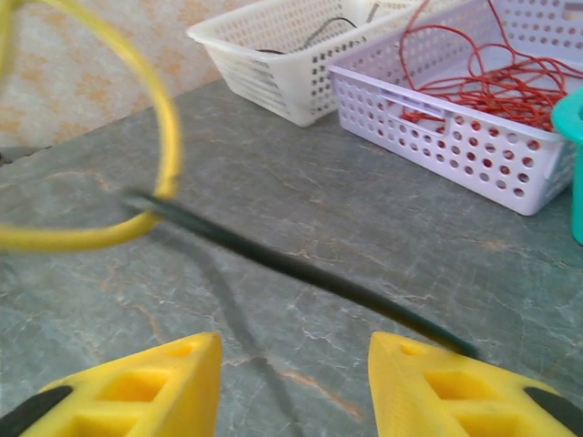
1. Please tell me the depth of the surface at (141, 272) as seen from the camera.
Depth: 31.7 centimetres.
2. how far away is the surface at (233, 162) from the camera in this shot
About 42.5 centimetres from the camera.
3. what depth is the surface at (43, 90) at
Close to 57.6 centimetres.
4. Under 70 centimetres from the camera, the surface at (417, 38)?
Yes
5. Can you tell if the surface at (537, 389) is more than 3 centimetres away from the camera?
Yes
